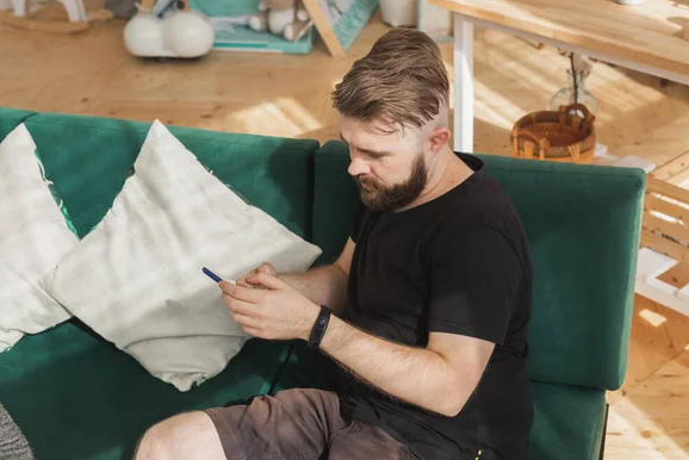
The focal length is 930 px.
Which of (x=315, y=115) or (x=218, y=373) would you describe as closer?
(x=218, y=373)

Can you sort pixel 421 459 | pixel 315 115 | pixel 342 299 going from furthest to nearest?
pixel 315 115
pixel 342 299
pixel 421 459

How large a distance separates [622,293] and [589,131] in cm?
121

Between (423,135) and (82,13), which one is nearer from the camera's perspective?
(423,135)

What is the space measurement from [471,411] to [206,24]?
10.8ft

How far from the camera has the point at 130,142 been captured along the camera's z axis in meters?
2.34

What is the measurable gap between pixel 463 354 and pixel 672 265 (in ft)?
4.34

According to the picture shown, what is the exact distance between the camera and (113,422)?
79.1 inches

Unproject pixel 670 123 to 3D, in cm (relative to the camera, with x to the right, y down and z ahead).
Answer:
(133, -44, 378)

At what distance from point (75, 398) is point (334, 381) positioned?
23.9 inches

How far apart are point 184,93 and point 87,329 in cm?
222

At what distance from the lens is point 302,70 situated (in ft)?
14.8

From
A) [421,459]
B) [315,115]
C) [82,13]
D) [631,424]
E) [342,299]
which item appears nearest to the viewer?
[421,459]

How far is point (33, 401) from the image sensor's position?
209 centimetres

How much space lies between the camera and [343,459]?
1.74m

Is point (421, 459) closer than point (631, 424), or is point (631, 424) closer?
point (421, 459)

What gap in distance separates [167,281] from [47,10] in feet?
12.6

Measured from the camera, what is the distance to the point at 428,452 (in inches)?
67.5

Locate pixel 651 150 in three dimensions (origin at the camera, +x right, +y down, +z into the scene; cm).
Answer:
(119, -31, 360)

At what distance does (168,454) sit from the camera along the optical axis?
1786 millimetres

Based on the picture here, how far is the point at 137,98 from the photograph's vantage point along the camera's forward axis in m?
4.33

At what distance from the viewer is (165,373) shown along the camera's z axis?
210 centimetres

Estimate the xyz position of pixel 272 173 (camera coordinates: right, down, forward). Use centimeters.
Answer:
(-17, -13, 220)
